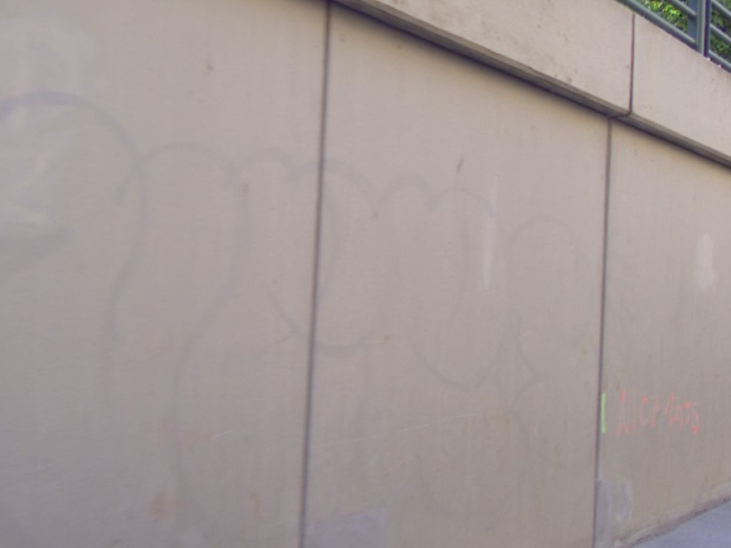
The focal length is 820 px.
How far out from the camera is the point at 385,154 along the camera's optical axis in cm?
299

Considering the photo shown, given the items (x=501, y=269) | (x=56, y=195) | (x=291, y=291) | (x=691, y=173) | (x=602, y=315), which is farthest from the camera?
(x=691, y=173)

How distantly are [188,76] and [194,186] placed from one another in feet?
1.01

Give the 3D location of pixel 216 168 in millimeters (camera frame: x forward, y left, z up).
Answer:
(2409, 445, 303)

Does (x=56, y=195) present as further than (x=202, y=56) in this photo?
No

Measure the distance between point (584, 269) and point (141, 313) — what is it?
246cm

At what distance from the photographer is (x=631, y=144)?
14.5 feet

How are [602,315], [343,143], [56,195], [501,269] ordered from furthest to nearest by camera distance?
1. [602,315]
2. [501,269]
3. [343,143]
4. [56,195]

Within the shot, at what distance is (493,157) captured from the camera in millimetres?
3519

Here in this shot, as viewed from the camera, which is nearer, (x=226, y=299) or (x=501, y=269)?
(x=226, y=299)

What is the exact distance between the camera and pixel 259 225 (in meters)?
2.57

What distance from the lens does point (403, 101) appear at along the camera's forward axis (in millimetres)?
3045

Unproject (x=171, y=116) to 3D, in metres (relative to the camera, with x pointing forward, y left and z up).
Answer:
(2.28, 0.55, 0.43)

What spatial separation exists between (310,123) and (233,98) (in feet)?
1.09

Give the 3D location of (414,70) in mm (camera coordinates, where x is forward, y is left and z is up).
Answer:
(3102, -174, 728)

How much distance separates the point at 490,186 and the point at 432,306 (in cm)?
61

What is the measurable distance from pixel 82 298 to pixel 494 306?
1.89 meters

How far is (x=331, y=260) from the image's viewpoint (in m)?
2.79

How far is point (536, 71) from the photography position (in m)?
3.65

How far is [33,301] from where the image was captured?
1973 millimetres

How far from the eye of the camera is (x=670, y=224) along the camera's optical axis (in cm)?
478

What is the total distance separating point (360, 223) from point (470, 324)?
2.46 feet

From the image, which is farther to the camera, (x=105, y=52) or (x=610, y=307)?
(x=610, y=307)
